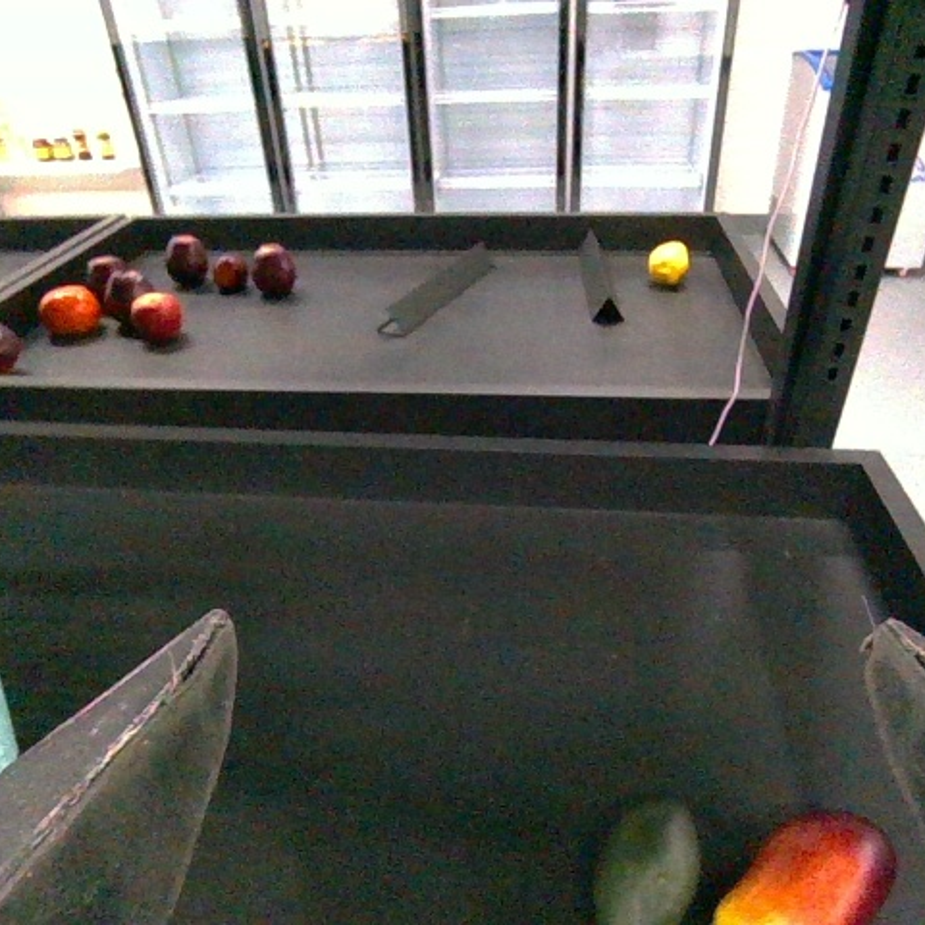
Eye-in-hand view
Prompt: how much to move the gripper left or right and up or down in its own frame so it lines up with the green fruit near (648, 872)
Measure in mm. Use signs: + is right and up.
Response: [83, -344]

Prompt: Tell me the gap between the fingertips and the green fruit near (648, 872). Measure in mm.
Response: 399

